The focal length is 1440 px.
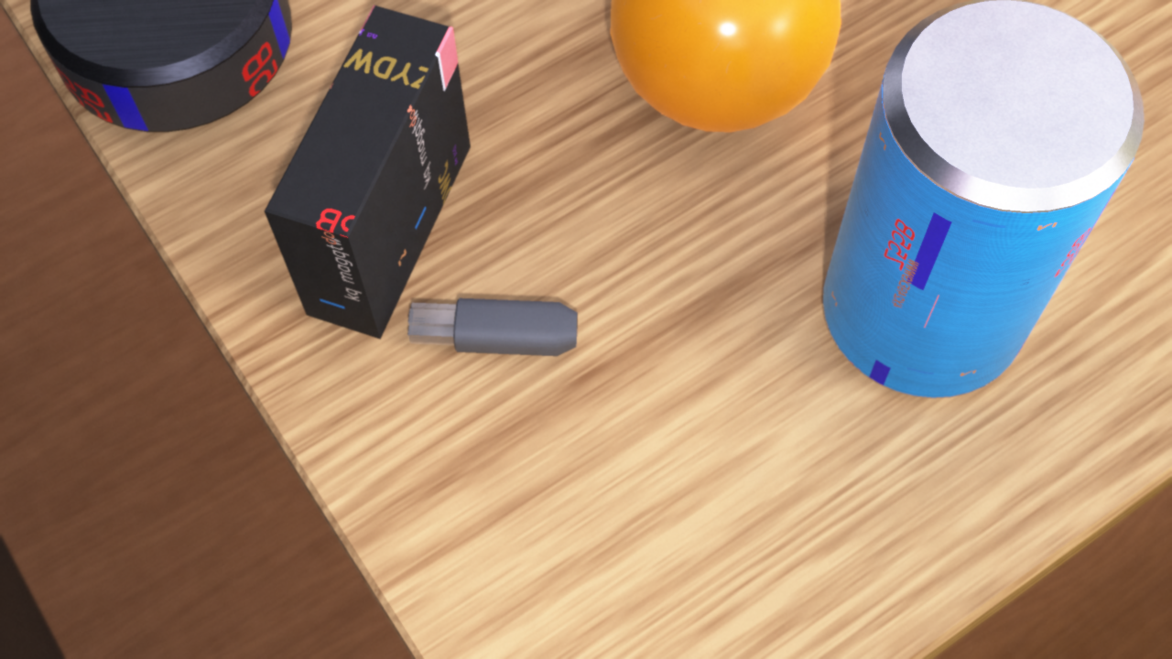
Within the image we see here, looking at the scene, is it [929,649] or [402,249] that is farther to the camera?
[402,249]

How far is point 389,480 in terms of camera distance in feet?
1.478

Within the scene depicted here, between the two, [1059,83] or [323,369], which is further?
[323,369]

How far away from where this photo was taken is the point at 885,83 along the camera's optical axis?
37.1 centimetres

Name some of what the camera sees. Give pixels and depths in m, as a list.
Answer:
- can (976, 191): 0.355 m

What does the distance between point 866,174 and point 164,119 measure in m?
0.247

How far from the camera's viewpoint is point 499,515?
0.445 m

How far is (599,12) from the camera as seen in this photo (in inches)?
20.91

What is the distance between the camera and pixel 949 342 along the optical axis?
421mm

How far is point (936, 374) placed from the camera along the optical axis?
441 millimetres

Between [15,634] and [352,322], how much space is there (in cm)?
81.0

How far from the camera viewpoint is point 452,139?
18.94 inches

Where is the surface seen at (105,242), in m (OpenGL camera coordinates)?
(-0.488, 0.089, -1.469)

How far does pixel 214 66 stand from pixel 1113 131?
287mm

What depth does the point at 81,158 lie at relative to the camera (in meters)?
1.515

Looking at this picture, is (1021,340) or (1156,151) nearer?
(1021,340)

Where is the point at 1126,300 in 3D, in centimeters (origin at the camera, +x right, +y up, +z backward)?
(17.8, 0.9, -47.5)

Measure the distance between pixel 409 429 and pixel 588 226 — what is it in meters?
0.093
